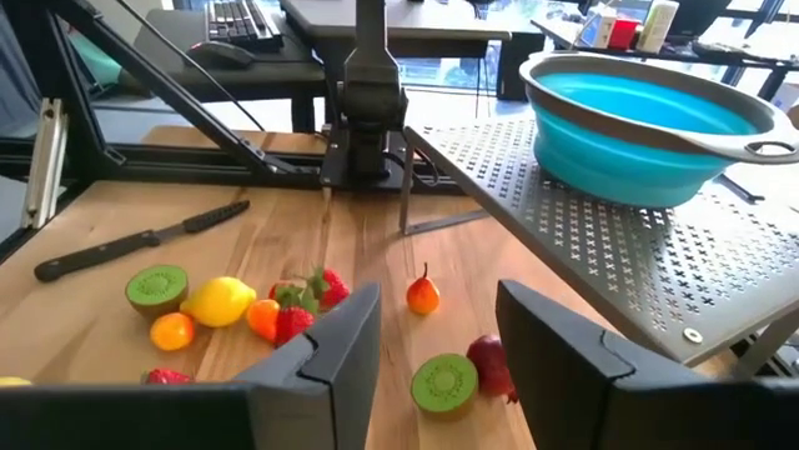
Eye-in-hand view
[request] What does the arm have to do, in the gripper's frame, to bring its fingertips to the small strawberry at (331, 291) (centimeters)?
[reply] Left 8.2 centimeters, down 13.7 centimeters and forward 23.8 centimeters
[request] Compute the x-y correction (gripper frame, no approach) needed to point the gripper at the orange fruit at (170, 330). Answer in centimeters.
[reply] Left 20.1 centimeters and down 13.7 centimeters
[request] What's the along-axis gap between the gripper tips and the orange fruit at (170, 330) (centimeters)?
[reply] 17.5 centimeters
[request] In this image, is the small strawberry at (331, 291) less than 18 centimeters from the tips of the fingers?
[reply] Nope
